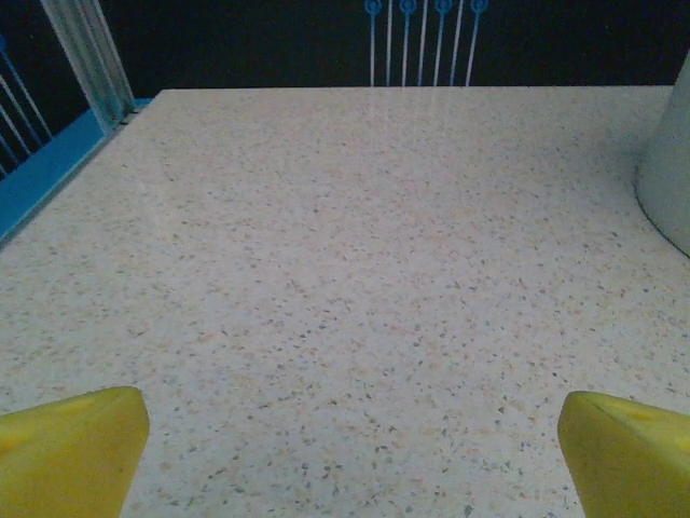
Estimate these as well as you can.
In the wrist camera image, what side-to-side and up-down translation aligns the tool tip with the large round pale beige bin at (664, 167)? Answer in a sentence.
Lining the jaws up with the large round pale beige bin at (664, 167) requires a translation of 21.0 centimetres to the right and 0.0 centimetres up.
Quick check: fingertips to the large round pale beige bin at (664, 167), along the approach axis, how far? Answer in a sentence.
The approach depth from the fingertips to the large round pale beige bin at (664, 167) is about 21.3 centimetres.
